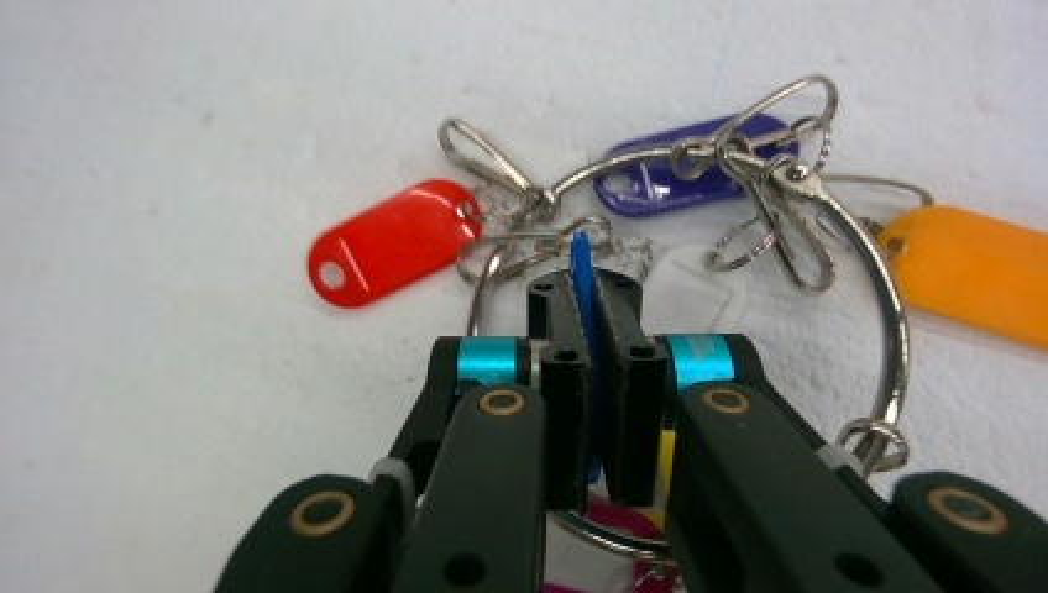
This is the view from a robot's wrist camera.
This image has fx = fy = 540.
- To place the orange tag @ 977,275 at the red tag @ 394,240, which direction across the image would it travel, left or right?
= left
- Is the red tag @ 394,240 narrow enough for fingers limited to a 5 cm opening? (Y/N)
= Y
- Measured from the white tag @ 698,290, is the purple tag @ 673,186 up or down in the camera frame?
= up
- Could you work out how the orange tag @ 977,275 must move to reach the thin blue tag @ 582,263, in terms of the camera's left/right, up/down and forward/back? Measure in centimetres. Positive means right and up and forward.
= -7.9, 0.2, -0.1
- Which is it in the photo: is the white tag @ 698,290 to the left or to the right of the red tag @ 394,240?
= right
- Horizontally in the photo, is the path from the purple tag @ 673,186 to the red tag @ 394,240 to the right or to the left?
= left
